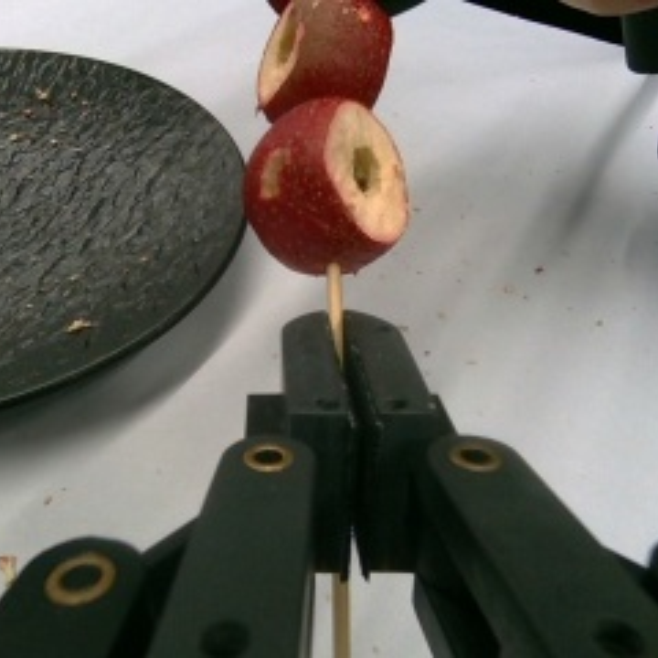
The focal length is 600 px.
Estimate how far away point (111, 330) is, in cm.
17.0
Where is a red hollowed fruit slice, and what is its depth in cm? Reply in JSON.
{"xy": [324, 190], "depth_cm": 8.3}
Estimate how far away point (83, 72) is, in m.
0.270
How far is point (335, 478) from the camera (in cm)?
7.8
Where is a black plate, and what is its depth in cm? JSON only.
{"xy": [17, 234], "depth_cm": 20.9}
